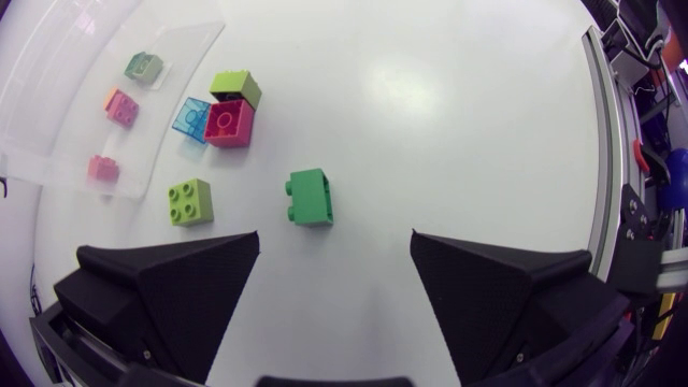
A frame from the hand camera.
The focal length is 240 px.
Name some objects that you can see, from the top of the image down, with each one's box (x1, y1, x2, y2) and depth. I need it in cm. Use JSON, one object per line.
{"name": "green toy block", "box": [125, 52, 163, 84], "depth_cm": 22.3}
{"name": "green toy block", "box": [210, 70, 261, 111], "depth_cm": 16.6}
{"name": "translucent blue toy block", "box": [172, 98, 211, 144], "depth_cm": 17.7}
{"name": "pink toy block", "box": [203, 100, 255, 147], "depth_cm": 16.9}
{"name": "green toy block", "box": [285, 169, 333, 227], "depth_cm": 14.0}
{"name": "green toy block", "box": [168, 178, 214, 227], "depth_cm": 16.1}

